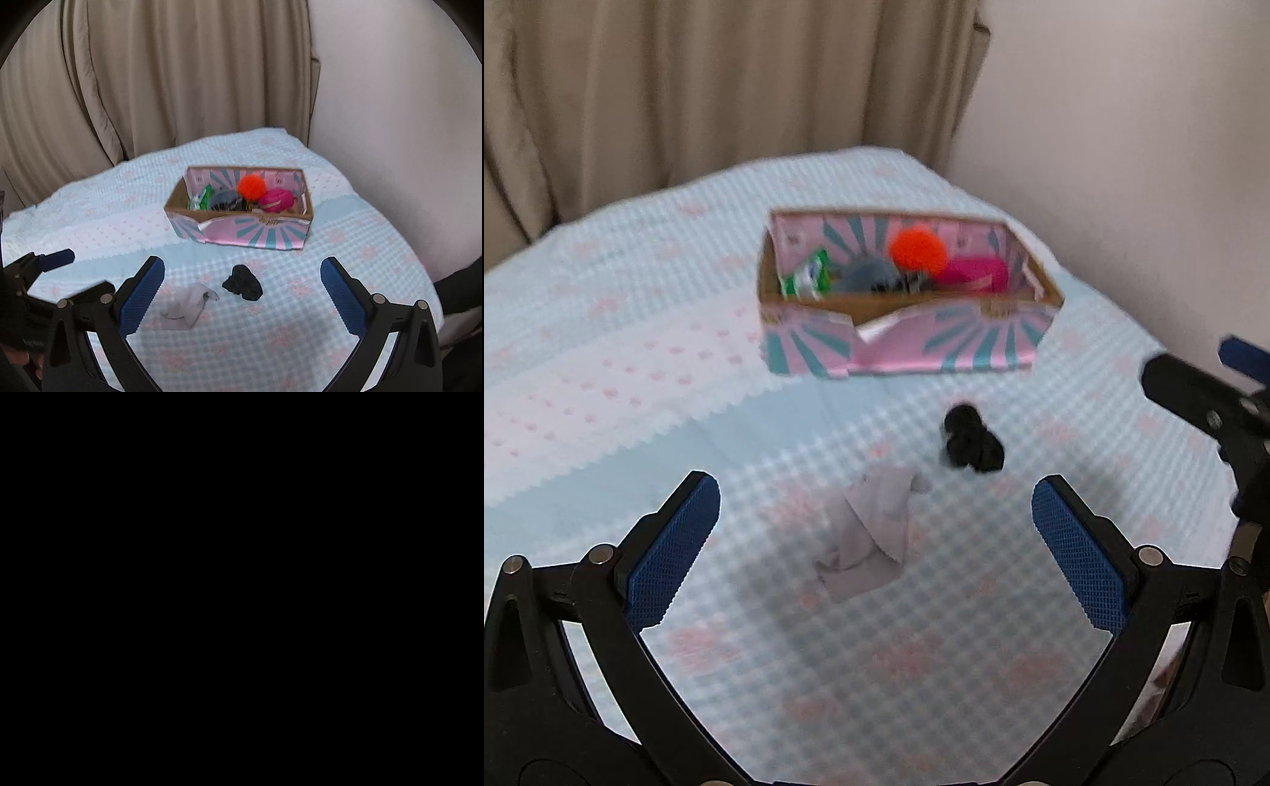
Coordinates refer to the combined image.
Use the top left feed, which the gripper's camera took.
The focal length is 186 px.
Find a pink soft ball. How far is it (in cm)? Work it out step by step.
Position in the image: (276, 201)
Endpoints: (258, 200), (294, 200)
Apparent size = 294 - 258 = 36 px
True size ≈ 8.3 cm
Distance = focal length * true size / apparent size = 186 * 8.3 / 36 = 42.9 cm
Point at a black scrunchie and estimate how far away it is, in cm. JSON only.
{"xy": [243, 282], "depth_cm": 31.7}
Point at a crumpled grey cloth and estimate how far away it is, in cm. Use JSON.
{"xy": [187, 304], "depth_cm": 30.8}
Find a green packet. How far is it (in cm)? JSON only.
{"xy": [202, 198], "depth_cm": 46.6}
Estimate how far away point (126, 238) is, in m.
0.449
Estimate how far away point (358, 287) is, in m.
0.072
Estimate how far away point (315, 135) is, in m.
0.885
